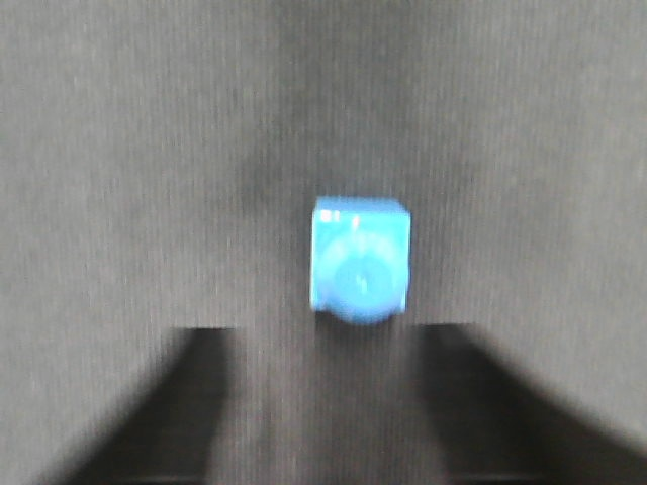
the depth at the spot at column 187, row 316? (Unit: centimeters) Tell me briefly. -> About 20.1 cm from the camera.
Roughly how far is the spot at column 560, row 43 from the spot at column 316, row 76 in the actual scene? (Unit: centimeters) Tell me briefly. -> I get 8.5 cm.
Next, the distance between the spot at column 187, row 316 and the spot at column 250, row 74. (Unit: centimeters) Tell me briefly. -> I get 9.7 cm.
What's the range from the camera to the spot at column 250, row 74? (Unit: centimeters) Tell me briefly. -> I'd say 17.7 cm.
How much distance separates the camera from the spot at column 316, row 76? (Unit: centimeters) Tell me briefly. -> It's about 17.9 cm away.
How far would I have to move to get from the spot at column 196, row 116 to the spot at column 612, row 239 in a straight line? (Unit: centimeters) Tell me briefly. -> ~15.9 cm
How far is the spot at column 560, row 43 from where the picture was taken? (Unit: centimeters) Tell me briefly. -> It's about 17.5 cm away.
